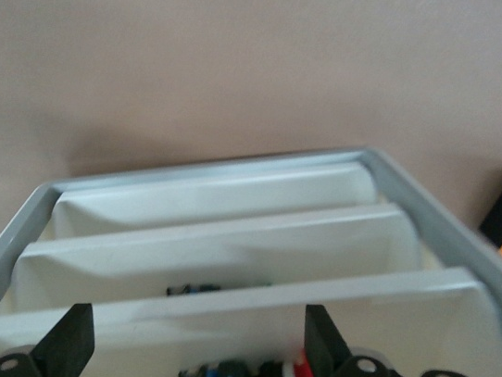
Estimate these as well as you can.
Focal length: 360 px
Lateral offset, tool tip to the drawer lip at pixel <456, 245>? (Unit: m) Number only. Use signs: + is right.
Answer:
0.137
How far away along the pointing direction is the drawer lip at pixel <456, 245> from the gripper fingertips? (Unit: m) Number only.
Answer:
0.031
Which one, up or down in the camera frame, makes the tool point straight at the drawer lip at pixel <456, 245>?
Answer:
up
